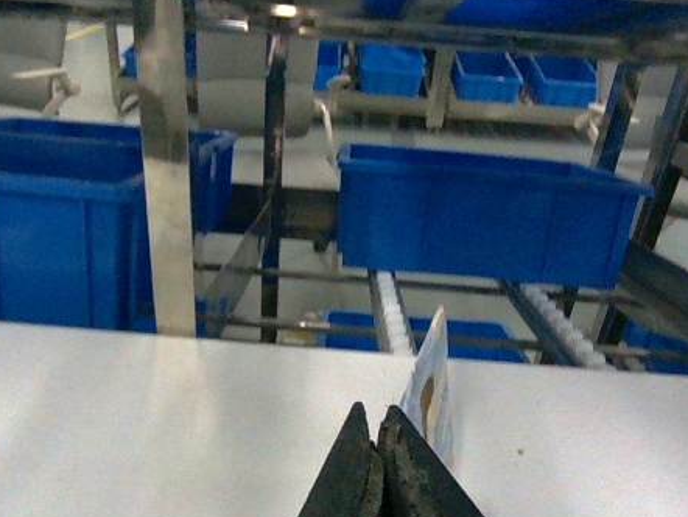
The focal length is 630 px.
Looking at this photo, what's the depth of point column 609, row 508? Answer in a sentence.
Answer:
From where the picture was taken, point column 609, row 508 is about 434 mm away.
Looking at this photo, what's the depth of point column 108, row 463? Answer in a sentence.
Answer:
From where the picture was taken, point column 108, row 463 is about 435 mm away.
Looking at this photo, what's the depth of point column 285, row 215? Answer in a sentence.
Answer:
From where the picture was taken, point column 285, row 215 is about 1244 mm away.
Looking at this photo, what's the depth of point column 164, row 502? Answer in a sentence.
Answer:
From where the picture was taken, point column 164, row 502 is about 410 mm away.
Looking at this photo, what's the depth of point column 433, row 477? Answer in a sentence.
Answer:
From where the picture was taken, point column 433, row 477 is about 80 mm away.
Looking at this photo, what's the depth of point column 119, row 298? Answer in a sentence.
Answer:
From where the picture was taken, point column 119, row 298 is about 630 mm away.
